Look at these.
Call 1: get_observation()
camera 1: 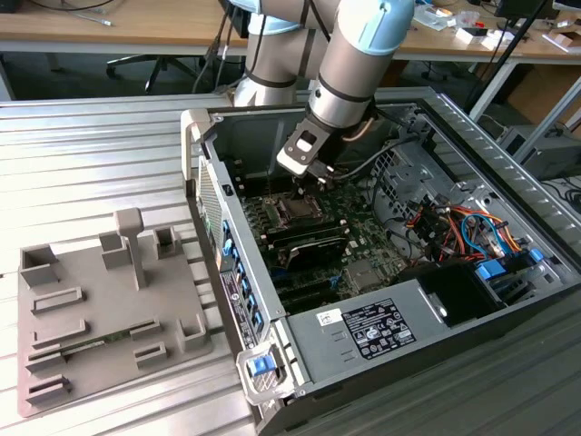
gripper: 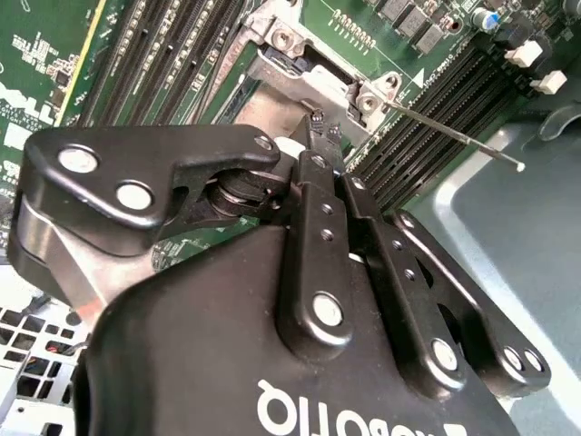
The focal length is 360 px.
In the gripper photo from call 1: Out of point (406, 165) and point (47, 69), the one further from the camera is point (406, 165).
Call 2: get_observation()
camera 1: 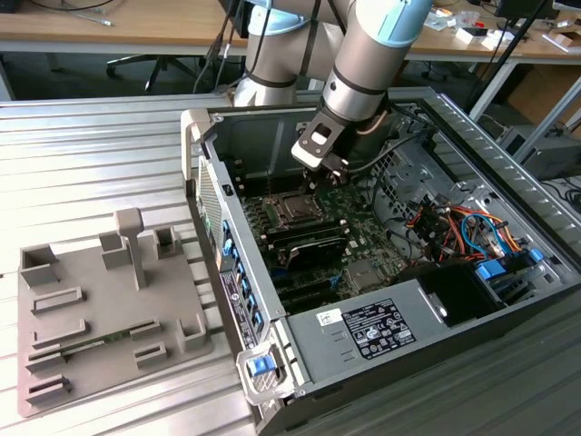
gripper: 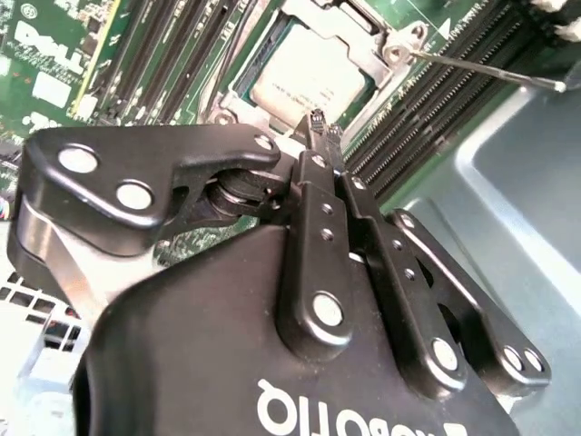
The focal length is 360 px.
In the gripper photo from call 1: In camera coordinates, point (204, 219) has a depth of 11.1 cm.
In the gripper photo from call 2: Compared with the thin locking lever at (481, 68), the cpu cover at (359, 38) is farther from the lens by 2.7 cm.
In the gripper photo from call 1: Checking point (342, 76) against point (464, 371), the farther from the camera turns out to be point (342, 76).
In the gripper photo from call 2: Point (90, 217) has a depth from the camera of 6.7 cm.
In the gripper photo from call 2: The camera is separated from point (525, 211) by 15.5 cm.
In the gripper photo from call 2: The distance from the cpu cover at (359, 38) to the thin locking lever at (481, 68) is 5.2 cm.
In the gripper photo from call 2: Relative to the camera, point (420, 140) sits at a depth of 19.1 cm.
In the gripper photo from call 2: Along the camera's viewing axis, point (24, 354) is 20.1 cm out.
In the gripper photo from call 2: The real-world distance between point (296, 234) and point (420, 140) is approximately 13.3 cm.
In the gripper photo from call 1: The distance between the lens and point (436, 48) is 15.1 cm.
